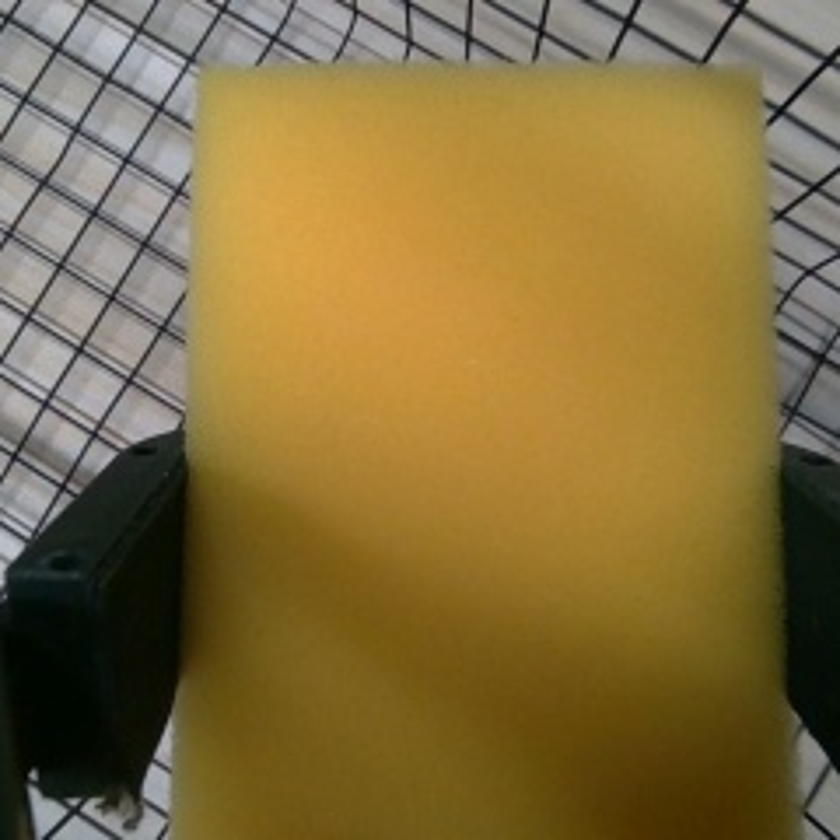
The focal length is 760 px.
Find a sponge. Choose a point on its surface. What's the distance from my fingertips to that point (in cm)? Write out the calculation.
Where the fingertips would meet: pixel (450, 464), depth: about 11.2 cm
Sponge: pixel (481, 666), depth: about 8.4 cm
Forward = object depth - fingertip depth = 8.4 - 11.2 = -2.8 cm
Right of the fingertips: about 0.1 cm
Down from the fingertips: about 2.1 cm
Distance = sqrt(forward^2 + right^2 + down^2) = sqrt((-2.8)^2 + 0.1^2 + 2.1^2) = 3.5 cm
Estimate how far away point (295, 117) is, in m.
0.09
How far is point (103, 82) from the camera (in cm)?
16.0
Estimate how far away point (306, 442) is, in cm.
8.6
